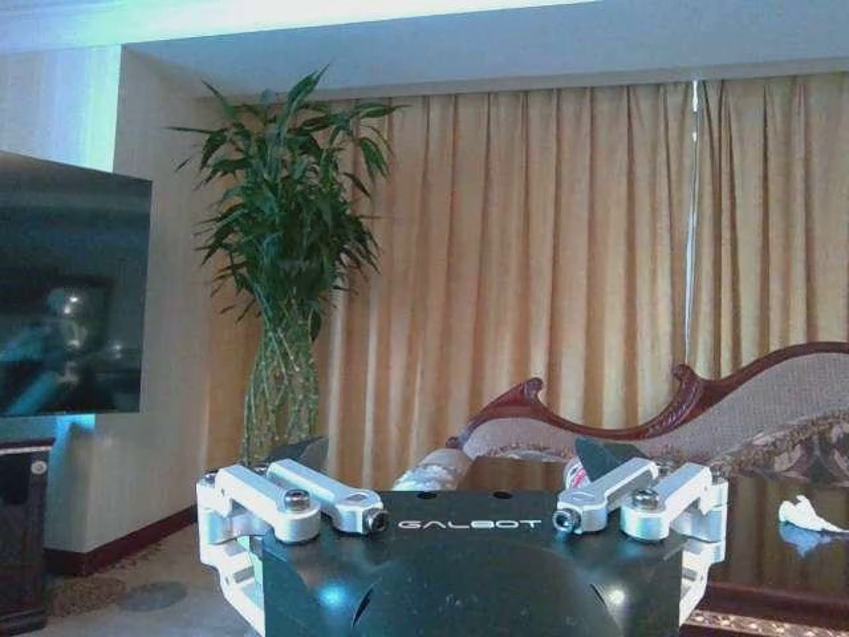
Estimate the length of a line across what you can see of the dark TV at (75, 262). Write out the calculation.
True size ≈ 92.3 cm
Edges: (75, 167), (75, 412)
Apparent size = 412 − 167 = 245 px
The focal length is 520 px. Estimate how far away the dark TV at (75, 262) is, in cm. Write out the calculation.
Depth = focal length × true size / apparent size = 520 × 92.3 / 245 = 195.9 cm
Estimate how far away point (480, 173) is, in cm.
270.4
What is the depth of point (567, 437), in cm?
199.7
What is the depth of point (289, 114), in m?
2.063
